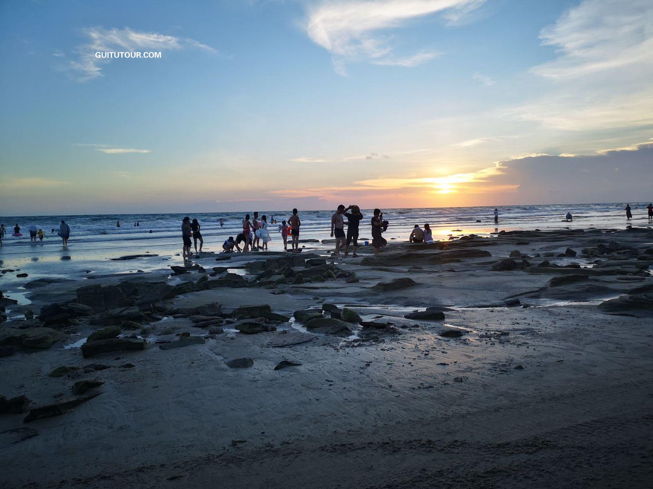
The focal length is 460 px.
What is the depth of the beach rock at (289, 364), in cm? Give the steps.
Endpoints: (273, 369), (301, 363)
Actual span ~ 33.4 cm
Apparent span = sqrt((301 - 273)**2 + (369 - 363)**2) = 29 px
Depth = focal length * actual span / apparent span = 460 * 33.4 / 29 = 529.8 cm
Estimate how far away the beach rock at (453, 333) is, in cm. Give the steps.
Endpoints: (439, 333), (464, 333)
Actual span ~ 35.2 cm
Apparent span = 464 - 439 = 25 px
Depth = focal length * actual span / apparent span = 460 * 35.2 / 25 = 647.7 cm
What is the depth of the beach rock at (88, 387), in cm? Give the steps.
Endpoints: (72, 392), (103, 382)
Actual span ~ 34.0 cm
Apparent span = sqrt((103 - 72)**2 + (392 - 382)**2) = 33 px
Depth = focal length * actual span / apparent span = 460 * 34.0 / 33 = 473.9 cm
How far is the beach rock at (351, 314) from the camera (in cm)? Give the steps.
Endpoints: (340, 313), (361, 319)
Actual span ~ 36.3 cm
Apparent span = sqrt((361 - 340)**2 + (319 - 313)**2) = 22 px
Depth = focal length * actual span / apparent span = 460 * 36.3 / 22 = 759.0 cm
